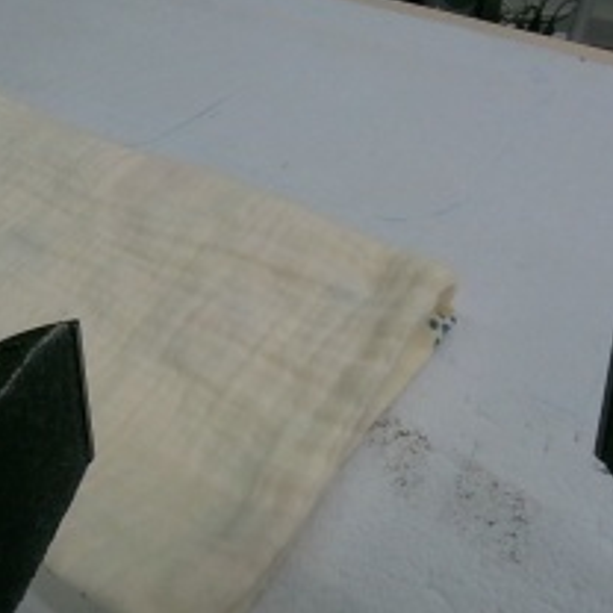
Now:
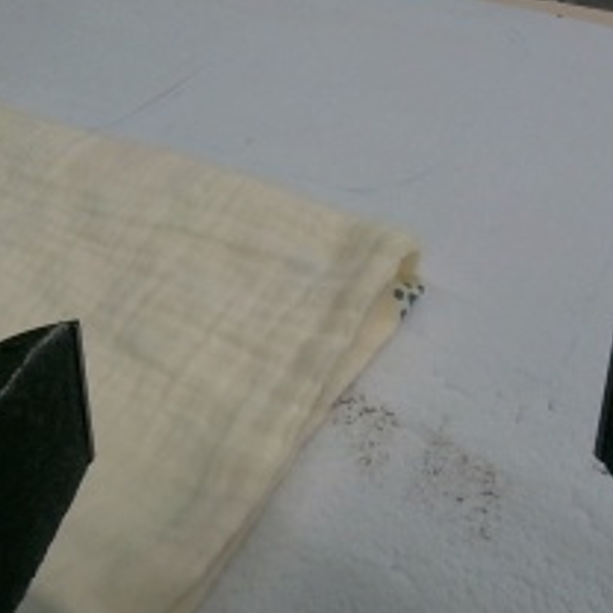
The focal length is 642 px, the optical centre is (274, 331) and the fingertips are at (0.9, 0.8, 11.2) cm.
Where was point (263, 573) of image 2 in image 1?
[305, 585]
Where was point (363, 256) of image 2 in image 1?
[403, 287]
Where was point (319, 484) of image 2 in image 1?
[357, 503]
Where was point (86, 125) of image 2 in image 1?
[126, 140]
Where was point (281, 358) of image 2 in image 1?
[323, 380]
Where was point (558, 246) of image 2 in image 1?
[583, 283]
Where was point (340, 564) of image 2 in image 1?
[378, 580]
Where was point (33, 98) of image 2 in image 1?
[76, 111]
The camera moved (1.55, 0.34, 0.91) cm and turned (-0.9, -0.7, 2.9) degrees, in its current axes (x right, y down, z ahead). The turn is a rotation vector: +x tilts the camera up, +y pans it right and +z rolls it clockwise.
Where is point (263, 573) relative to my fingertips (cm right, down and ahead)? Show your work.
In image 1: (305, 585)
Lens distortion: small
Corrected for the turn = (305, 585) rotated by (0.9, 0.7, -2.9) degrees = (325, 572)
Disparity in x = 325 − 263 = 62 px
Pixels from centre = 325 − 274 = 51 px
Depth = (focal length × move right − pixels from centre × move ahead) / disparity = (642 × 1.55 − 51 × 0.91) / 62 = (995.1 − 46.41) / 62 = 948.69 / 62 = 15.3 cm
Right of the camera = (x − centre x) × depth / focal length = (263 − 274) × 15.3 / 642 = -0.3 cm
Down from the camera = (y − centre y) × depth / focal length = (573 − 331) × 15.3 / 642 = 5.8 cm
Offset = (right, down, depth) − fingertips = (-0.3, 5.8, 15.3) − (0.9, 0.8, 11.2) = (-1.2, 5.0, 4.1) cm
Between the fingers? no
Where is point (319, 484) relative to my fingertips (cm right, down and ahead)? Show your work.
In image 1: (357, 503)
Lens distortion: small
Corrected for the turn = (357, 503) rotated by (0.9, 0.7, -2.9) degrees = (373, 488)
Disparity in x = 373 − 319 = 54 px
Pixels from centre = 373 − 274 = 99 px
Depth = (focal length × move right − pixels from centre × move ahead) / disparity = (642 × 1.55 − 99 × 0.91) / 54 = (995.1 − 90.09) / 54 = 905.01 / 54 = 16.8 cm
Right of the camera = (x − centre x) × depth / focal length = (319 − 274) × 16.8 / 642 = 1.2 cm
Down from the camera = (y − centre y) × depth / focal length = (484 − 331) × 16.8 / 642 = 4.0 cm
Offset = (right, down, depth) − fingertips = (1.2, 4.0, 16.8) − (0.9, 0.8, 11.2) = (0.3, 3.2, 5.6) cm
Between the fingers? no
